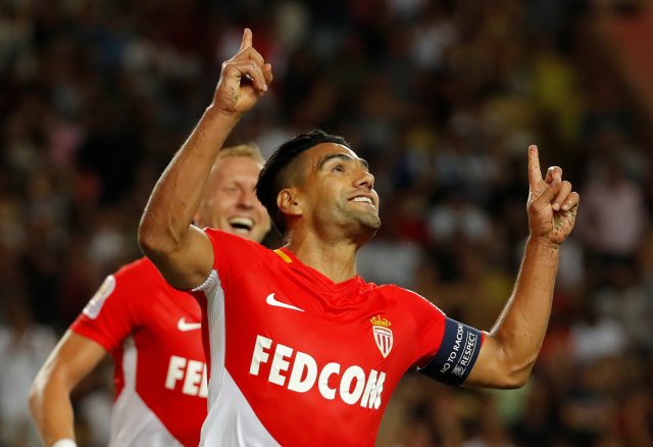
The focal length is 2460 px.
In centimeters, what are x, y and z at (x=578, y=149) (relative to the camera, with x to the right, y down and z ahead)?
(250, -74, 2450)

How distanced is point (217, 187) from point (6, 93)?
12.6m

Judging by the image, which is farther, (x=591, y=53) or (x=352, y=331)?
(x=591, y=53)

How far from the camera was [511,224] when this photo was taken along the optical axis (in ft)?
72.7

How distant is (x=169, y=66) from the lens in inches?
993

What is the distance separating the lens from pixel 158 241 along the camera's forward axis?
7.47m

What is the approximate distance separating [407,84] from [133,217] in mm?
4722

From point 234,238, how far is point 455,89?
1639 cm

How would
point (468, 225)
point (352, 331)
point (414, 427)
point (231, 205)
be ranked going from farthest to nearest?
point (468, 225) → point (414, 427) → point (231, 205) → point (352, 331)

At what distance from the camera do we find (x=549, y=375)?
62.8 ft

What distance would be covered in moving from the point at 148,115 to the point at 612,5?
651cm

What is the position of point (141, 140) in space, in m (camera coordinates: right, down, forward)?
(-1.74, -0.78, 23.06)

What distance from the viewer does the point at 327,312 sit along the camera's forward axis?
27.4ft

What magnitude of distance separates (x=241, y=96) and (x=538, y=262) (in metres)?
1.79

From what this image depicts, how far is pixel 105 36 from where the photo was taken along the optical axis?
25.0 meters

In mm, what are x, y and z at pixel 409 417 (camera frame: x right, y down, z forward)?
(603, 1408, 17828)

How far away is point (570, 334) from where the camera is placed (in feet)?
66.8

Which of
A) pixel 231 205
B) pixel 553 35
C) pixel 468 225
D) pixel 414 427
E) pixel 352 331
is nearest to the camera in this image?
pixel 352 331

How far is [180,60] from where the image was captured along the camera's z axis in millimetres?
25547

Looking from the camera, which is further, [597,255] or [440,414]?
[597,255]

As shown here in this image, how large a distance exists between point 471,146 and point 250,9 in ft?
12.1

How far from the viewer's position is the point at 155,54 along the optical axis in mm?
25172

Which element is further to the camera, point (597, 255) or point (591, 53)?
point (591, 53)
